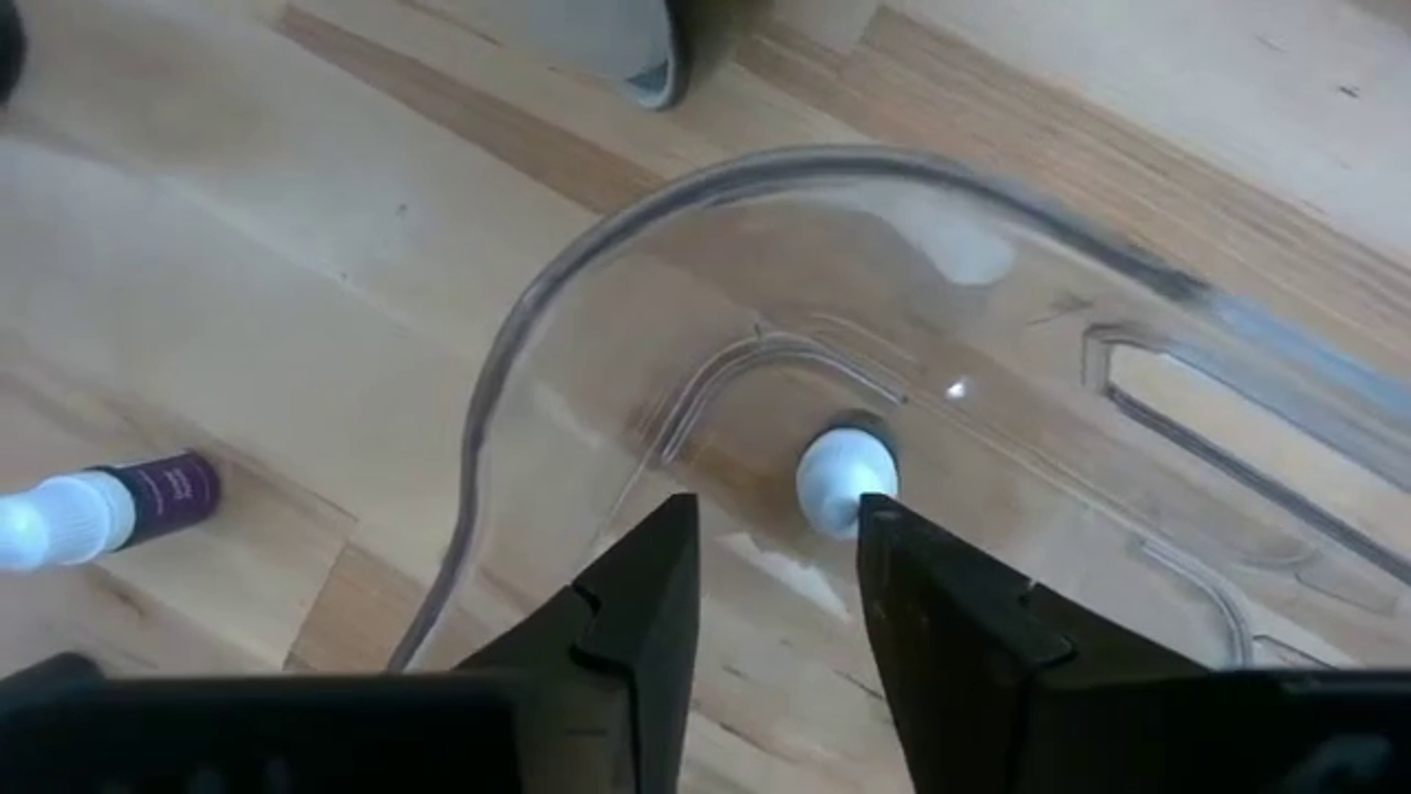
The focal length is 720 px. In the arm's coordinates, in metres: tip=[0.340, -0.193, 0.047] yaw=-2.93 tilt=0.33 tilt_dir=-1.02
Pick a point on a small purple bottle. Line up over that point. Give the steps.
Small purple bottle: at (111, 506)
Where the gripper would land: (793, 473)
Gap right in the image ≈ -0.139 m
Gap up in the image ≈ -0.006 m
Image right, in the arm's axes = (cos(yaw), sin(yaw)) = (cos(-2.93), sin(-2.93)) = (-0.978, -0.210)
Image up, in the arm's axes = (-sin(yaw), cos(yaw)) = (0.210, -0.978)
Move = gap right × image right + gap up × image up = -0.139 × (-0.978, -0.210) + (-0.006) × (0.210, -0.978) = (0.135, 0.035) m
Goal = tip + move = (0.340, -0.193) + (0.135, 0.035) = (0.475, -0.158) m
Distance to move = √(0.135² + 0.035²) = 0.139 m
Lined up already (within 0.02 m)? 0.139 ≥ 0.02, so no
